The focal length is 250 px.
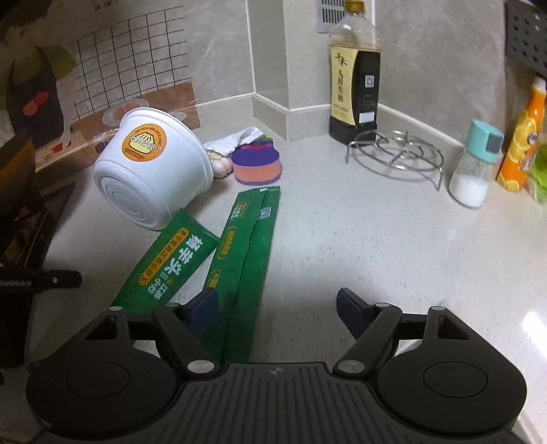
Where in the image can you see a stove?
(24,218)

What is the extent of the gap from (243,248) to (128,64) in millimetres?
507

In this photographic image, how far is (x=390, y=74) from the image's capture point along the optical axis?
0.396 metres

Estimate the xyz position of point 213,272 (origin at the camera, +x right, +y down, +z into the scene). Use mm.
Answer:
(-59, 37, 230)

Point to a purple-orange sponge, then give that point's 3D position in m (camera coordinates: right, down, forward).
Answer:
(256,164), at (-0.028, -0.091, 0.334)

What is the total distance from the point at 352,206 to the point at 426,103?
0.860 feet

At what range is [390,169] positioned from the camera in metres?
0.371

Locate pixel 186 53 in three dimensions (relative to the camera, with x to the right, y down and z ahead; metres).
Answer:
(-0.203, -0.400, 0.443)

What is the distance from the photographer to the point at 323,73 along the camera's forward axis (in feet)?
1.333

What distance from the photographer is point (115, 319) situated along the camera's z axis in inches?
2.86

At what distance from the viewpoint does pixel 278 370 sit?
5.7 cm

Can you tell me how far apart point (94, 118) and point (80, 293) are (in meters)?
0.441

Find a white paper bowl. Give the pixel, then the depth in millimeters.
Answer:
[154, 167], 223 millimeters

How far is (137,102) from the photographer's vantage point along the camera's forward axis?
46.7cm

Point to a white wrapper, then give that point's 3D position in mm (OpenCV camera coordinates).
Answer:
(232, 143), at (-66, -130, 358)

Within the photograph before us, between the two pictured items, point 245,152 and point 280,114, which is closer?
point 245,152

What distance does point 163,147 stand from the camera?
0.227 metres

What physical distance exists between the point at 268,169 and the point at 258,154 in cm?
3.5

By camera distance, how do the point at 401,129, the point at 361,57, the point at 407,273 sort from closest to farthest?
the point at 407,273 < the point at 361,57 < the point at 401,129

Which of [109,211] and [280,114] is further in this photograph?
[280,114]

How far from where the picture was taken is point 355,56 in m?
0.316

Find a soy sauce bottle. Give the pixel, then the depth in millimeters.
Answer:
(355, 85), 351 millimeters
